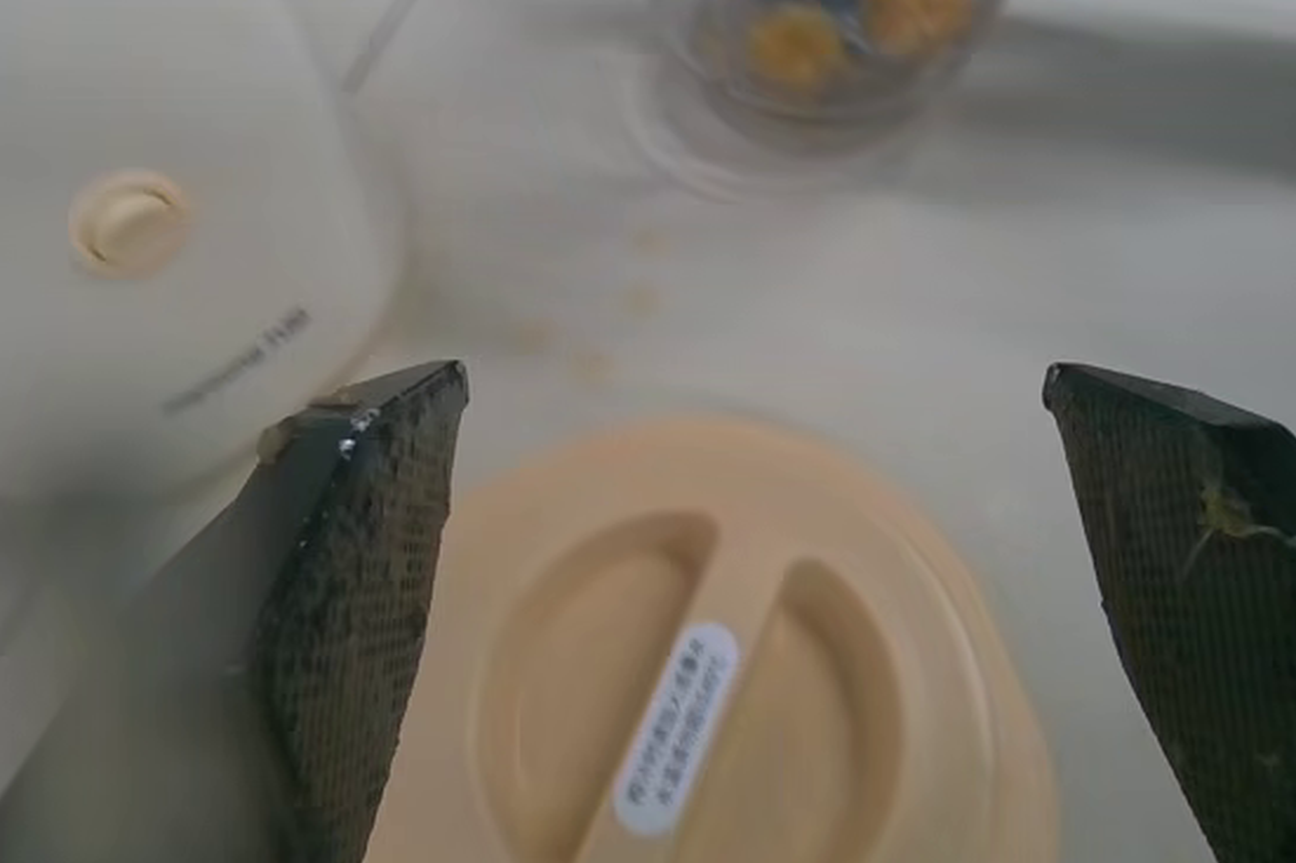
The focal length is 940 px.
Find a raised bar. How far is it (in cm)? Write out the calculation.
Position in the image: (697, 697)
Endpoints: (649, 703), (717, 729)
Size in pixels = sqrt((717 - 649)^2 + (729 - 703)^2) = 73 px
Actual size: about 1.4 cm
Depth = focal length * actual size / size in pixels = 940 * 1.4 / 73 = 18.0 cm
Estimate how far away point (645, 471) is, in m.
0.21
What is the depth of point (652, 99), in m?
0.31
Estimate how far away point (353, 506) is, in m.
0.07
